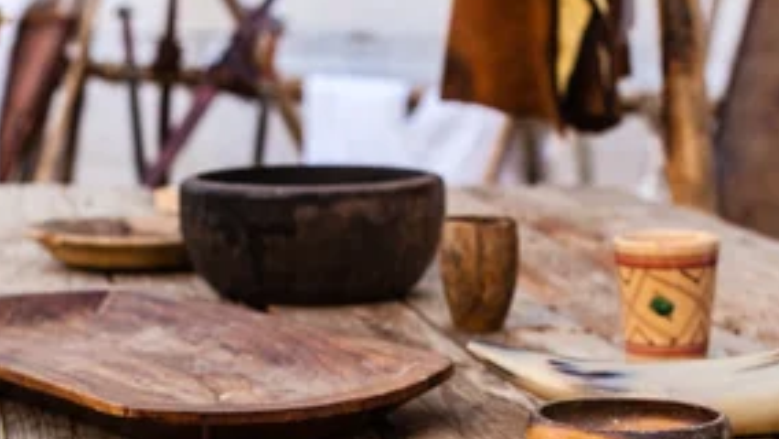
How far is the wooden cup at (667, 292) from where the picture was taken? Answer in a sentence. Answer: The estimated depth of the wooden cup at (667, 292) from the camera is 2.57m.
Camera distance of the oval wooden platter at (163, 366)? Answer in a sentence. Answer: The oval wooden platter at (163, 366) appears at a camera distance of 2.57m.
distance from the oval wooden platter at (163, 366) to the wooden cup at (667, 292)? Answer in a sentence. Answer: The actual distance between the oval wooden platter at (163, 366) and the wooden cup at (667, 292) is close to 0.41m.
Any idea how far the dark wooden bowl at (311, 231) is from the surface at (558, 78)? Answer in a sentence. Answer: The estimated distance from the surface at (558, 78) to the dark wooden bowl at (311, 231) is 0.88m.
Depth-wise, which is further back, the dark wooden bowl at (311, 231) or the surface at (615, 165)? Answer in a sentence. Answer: Between the dark wooden bowl at (311, 231) and the surface at (615, 165), the object deeper in the scene is the surface at (615, 165).
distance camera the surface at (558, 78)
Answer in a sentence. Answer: The surface at (558, 78) lies at roughly 3.62m from the camera.
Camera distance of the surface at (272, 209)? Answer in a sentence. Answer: The camera's distance to the surface at (272, 209) comes out to 2.80m.
